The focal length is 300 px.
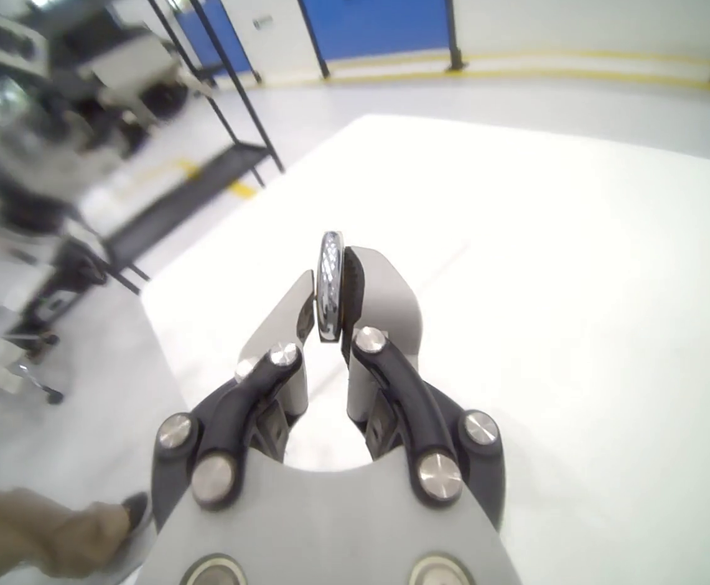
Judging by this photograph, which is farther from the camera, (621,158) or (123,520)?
(123,520)

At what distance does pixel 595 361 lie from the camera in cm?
24.2

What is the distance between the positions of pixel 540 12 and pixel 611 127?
36.77 inches

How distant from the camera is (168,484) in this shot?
0.06m

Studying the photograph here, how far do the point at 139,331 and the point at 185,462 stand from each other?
60.04 inches

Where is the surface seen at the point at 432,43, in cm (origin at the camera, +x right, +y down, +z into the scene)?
(57.5, -183.8, 208.1)

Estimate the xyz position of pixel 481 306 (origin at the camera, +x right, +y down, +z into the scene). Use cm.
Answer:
(12.3, 1.4, 29.9)

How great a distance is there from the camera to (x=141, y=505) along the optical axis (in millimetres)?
813

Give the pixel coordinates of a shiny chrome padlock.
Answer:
(329,278)

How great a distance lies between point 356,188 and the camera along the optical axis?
0.48 meters

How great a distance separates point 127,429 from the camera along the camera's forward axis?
1006 millimetres

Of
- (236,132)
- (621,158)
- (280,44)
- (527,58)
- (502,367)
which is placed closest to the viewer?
(502,367)

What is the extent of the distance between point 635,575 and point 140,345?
59.41 inches

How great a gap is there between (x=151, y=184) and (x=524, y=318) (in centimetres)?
290.1

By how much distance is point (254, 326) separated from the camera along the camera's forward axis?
36.8cm

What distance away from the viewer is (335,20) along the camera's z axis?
2.32 m

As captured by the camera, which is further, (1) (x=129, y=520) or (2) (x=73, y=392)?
(2) (x=73, y=392)

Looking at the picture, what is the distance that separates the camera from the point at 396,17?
206.0cm
